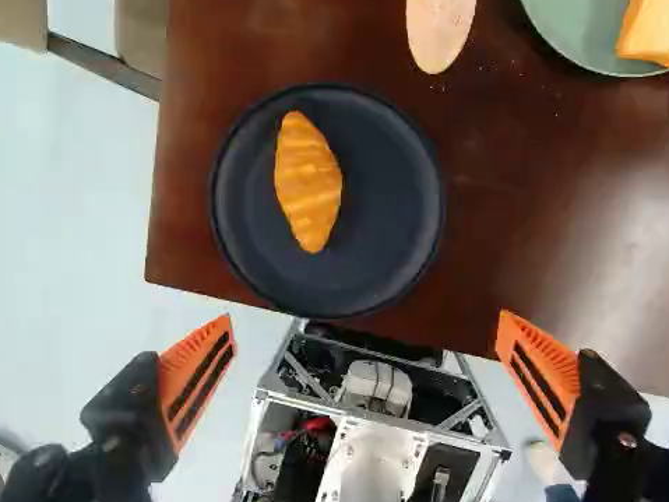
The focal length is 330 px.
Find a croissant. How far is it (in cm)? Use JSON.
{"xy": [307, 183], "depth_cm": 32.5}
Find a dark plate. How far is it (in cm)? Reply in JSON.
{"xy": [390, 241], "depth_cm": 38.3}
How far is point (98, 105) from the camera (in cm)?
102.1
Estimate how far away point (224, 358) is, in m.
0.168
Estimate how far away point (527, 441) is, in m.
1.292
